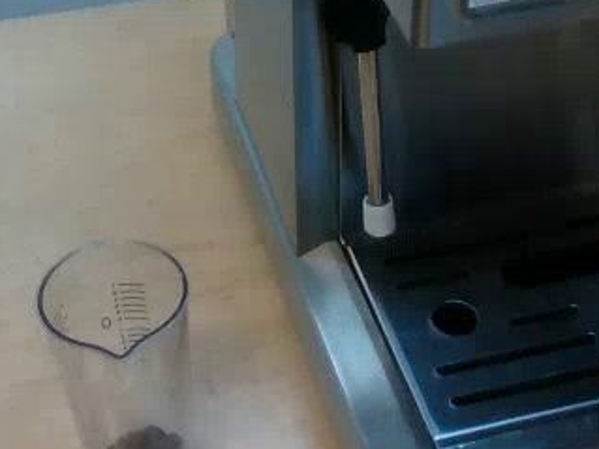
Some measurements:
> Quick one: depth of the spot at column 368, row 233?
Somewhere near 490 mm.
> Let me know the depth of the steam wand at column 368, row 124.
About 429 mm from the camera.
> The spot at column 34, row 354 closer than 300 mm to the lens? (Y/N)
N.
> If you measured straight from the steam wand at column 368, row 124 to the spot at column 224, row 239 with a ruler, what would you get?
Just about 161 mm.
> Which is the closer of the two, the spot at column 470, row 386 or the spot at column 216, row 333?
I'd say the spot at column 470, row 386.
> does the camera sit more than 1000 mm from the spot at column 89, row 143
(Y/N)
N.
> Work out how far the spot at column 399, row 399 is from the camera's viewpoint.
Roughly 425 mm from the viewpoint.
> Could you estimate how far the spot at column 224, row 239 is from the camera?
Approximately 570 mm.
